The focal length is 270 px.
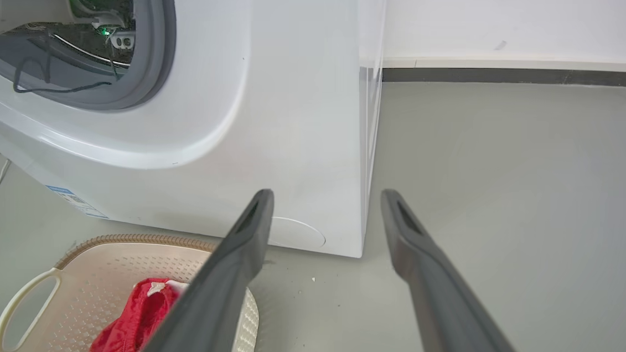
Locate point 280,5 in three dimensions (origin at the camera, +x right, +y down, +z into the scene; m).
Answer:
(-0.021, -0.108, 0.174)

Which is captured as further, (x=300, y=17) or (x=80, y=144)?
(x=80, y=144)

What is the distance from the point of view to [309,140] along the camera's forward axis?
26.3 centimetres

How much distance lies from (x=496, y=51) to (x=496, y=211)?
0.45 metres

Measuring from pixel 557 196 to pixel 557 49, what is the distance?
0.41 m

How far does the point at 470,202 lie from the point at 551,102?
0.41 m

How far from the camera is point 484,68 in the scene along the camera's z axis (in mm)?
728

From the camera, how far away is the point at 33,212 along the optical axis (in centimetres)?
69.0

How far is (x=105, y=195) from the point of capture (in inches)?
19.01

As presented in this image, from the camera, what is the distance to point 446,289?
6.8 centimetres

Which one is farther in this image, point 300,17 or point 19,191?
point 19,191

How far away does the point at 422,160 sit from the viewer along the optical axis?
614mm

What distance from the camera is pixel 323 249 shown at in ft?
1.51

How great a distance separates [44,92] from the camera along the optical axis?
33.0 centimetres

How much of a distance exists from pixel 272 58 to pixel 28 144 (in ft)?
1.45

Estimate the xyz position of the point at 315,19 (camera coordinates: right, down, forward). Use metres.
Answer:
(0.001, -0.100, 0.176)

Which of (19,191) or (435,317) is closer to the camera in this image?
(435,317)

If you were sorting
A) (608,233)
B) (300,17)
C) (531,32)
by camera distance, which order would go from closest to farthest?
(300,17)
(608,233)
(531,32)

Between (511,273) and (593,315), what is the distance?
0.12 metres

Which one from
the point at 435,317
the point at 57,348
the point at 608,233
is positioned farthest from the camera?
the point at 608,233

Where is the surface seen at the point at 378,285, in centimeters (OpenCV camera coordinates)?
(10.9, 18.5, 45.3)

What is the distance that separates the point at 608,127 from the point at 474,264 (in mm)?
514

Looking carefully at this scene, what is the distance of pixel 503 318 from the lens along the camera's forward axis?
1.286 ft
